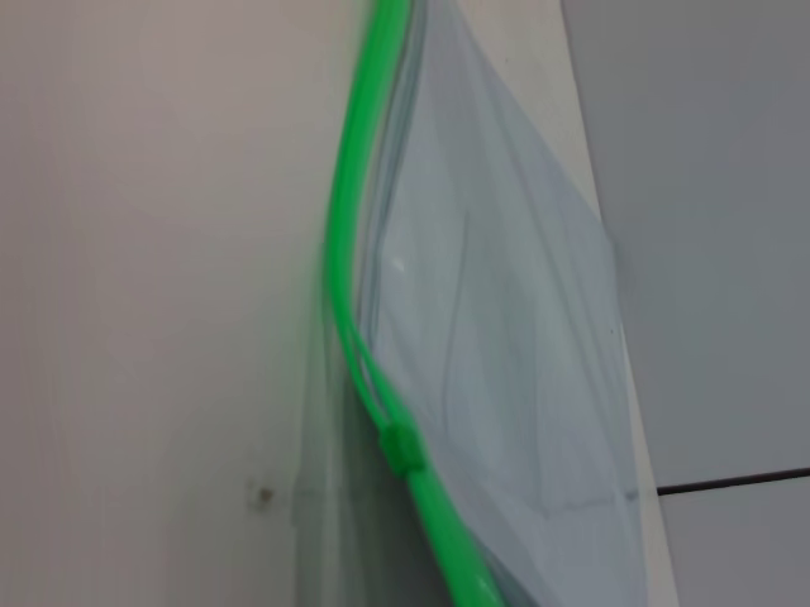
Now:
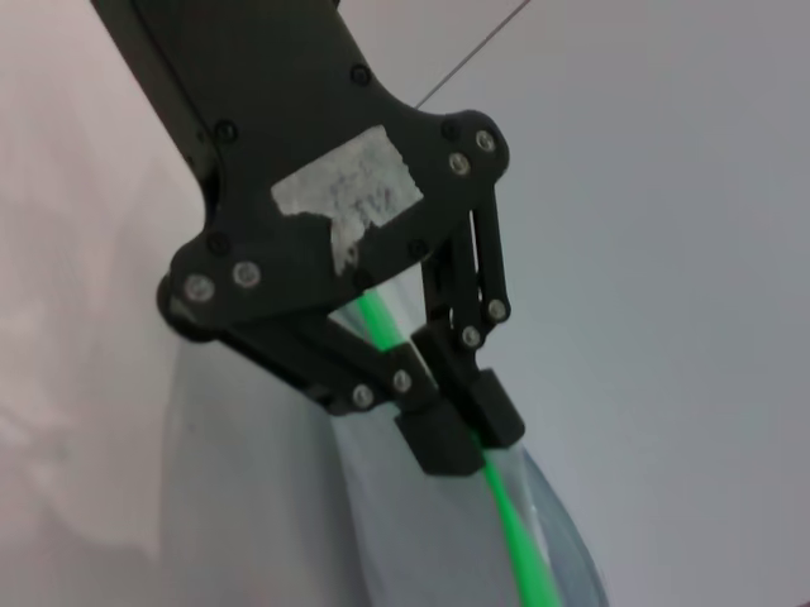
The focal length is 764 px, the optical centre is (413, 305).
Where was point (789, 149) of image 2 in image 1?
out of view
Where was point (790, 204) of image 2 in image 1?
out of view
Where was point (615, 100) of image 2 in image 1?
out of view
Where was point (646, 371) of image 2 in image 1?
out of view
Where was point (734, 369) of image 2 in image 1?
out of view
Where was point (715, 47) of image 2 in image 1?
out of view
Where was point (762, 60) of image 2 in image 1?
out of view
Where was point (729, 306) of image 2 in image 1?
out of view
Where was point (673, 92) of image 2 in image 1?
out of view
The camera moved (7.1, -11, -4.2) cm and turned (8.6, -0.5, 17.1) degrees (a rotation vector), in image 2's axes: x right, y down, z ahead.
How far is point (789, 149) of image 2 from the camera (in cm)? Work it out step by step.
In image 1: out of view, so can't triangulate
Estimated depth ≈ 41.0 cm
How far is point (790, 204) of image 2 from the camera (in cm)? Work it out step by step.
In image 1: out of view, so can't triangulate
Estimated depth ≈ 40.5 cm
